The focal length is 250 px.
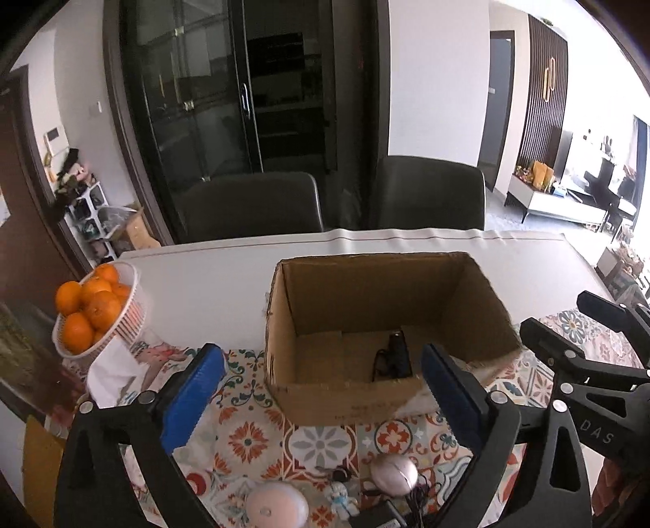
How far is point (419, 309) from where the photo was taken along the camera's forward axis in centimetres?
33.9

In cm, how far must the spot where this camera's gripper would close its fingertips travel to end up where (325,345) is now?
23.7

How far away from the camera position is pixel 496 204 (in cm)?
221.3

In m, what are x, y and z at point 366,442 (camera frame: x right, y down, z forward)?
(0.056, 0.209, 0.260)

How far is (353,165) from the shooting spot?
149.6 centimetres

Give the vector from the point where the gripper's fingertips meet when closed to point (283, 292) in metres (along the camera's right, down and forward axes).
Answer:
(-0.044, -0.016, 0.154)

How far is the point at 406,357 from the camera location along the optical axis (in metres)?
0.312

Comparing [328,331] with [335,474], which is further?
[328,331]

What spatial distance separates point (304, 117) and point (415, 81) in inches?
37.19

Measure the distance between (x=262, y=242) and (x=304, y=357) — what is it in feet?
1.035

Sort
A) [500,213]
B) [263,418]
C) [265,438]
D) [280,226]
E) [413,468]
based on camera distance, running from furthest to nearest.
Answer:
1. [500,213]
2. [280,226]
3. [263,418]
4. [265,438]
5. [413,468]

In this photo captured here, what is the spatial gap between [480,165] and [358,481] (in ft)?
13.408

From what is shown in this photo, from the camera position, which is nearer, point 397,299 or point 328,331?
point 397,299

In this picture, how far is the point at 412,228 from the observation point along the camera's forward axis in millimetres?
736

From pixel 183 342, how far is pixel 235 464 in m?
0.228

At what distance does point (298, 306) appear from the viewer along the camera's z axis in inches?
12.77

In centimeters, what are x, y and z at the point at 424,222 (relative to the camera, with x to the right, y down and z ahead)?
(32.0, -16.7, 72.5)

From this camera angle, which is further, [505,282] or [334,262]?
[505,282]

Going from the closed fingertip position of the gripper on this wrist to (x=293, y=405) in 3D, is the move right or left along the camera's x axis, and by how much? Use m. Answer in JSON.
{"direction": "left", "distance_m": 0.025}

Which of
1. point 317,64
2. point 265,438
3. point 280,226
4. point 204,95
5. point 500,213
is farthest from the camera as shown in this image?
point 500,213

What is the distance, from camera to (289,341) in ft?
0.994

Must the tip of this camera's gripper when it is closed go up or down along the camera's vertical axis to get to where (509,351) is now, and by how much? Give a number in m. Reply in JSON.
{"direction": "down", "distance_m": 0.041}

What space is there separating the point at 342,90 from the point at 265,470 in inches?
63.41

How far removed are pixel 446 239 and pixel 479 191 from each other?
313 mm

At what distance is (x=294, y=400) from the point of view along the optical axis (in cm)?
18.4

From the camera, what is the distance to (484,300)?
243 millimetres

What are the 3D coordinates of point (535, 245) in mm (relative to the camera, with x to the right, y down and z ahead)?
(615, -88, 522)
